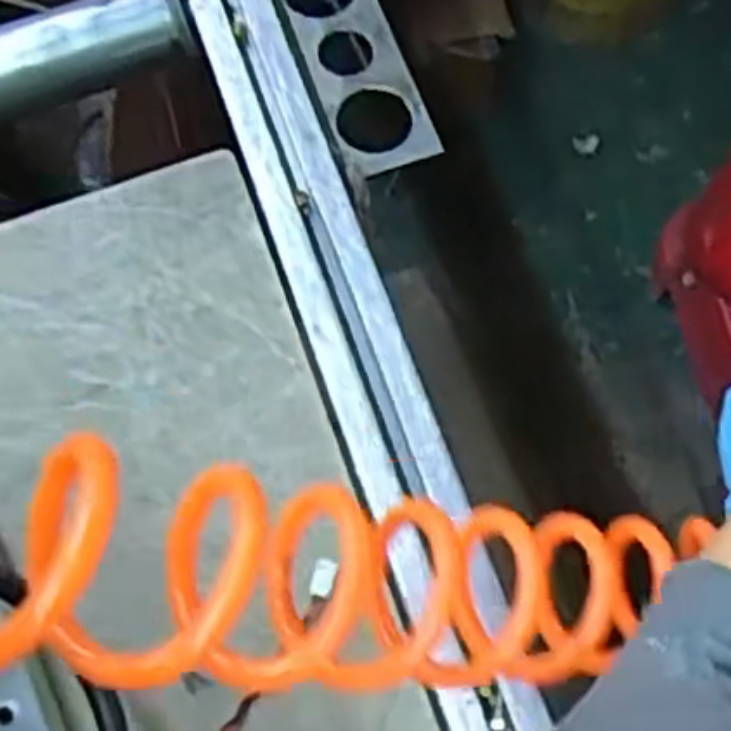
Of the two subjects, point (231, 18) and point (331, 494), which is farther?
point (231, 18)

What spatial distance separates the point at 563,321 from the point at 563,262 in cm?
7.7

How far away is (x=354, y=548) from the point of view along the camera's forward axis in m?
0.327

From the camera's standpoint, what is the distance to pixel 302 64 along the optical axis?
1.850ft

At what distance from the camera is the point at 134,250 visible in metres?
0.528

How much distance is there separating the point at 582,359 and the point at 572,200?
20.2 cm

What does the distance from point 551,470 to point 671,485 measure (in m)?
0.129

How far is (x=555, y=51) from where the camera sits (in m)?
1.267

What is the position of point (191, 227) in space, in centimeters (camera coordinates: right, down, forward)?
(-8.2, -6.6, 52.9)

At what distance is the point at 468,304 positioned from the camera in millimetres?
1202

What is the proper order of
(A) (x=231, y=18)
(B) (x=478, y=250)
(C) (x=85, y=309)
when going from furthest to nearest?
(B) (x=478, y=250) > (A) (x=231, y=18) > (C) (x=85, y=309)

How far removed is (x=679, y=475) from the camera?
116.8 centimetres

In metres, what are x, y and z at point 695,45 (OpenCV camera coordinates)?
(0.405, -0.393, 1.302)

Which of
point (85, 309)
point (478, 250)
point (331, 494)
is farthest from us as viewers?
point (478, 250)

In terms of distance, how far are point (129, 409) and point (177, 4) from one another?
0.224 m

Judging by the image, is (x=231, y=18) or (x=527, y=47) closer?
(x=231, y=18)

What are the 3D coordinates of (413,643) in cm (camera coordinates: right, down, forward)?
(1.5, 8.2, 33.9)

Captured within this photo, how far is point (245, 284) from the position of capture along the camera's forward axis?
520mm

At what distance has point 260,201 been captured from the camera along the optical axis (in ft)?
1.755

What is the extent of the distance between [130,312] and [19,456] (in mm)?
79

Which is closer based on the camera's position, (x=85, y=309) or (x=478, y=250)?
(x=85, y=309)

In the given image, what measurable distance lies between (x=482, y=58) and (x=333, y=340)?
2.452 ft

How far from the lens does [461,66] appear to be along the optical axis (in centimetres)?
119.6
